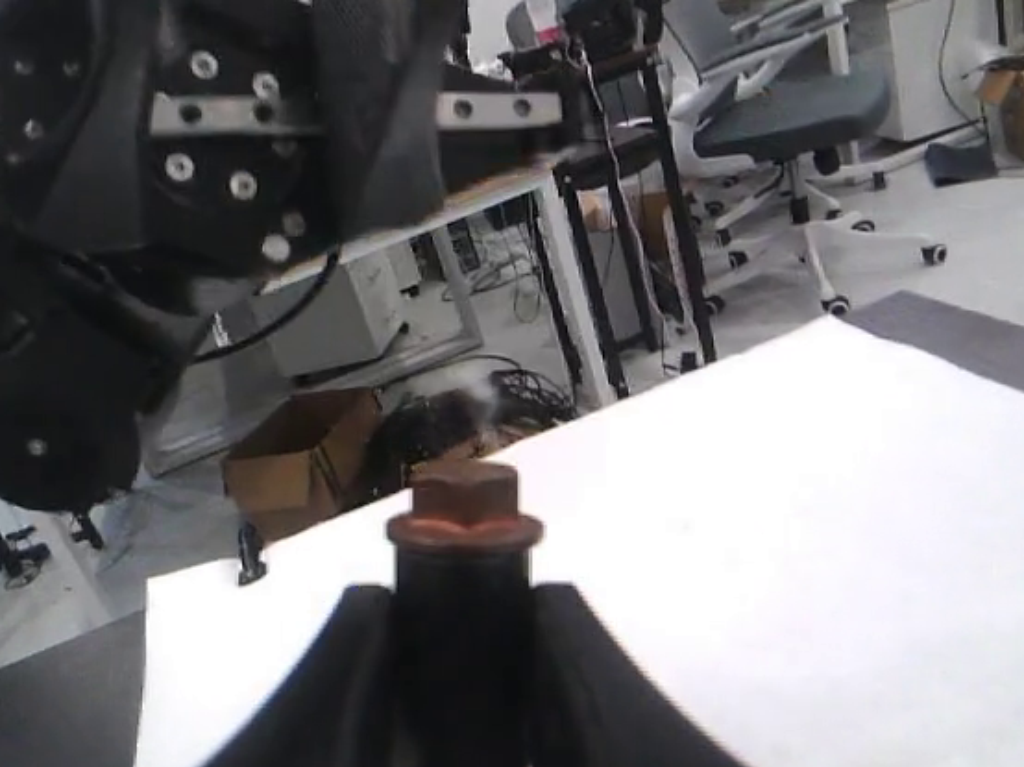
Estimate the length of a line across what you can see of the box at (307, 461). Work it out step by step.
Actual size ≈ 40.9 cm
Edge pixels: (246, 514), (378, 401)
Apparent size = √((378 - 246)² + (514 - 401)²) = 174 px
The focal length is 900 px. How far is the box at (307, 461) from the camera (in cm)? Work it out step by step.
Depth = focal length · actual size / apparent size = 900 · 40.9 / 174 = 211.6 cm
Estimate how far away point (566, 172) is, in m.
1.914
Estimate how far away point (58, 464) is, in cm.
25.3
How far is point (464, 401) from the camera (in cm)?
207.0
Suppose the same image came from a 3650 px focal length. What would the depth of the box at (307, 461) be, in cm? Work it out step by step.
Depth = focal length · actual size / apparent size = 3650 · 40.9 / 174 = 858.0 cm
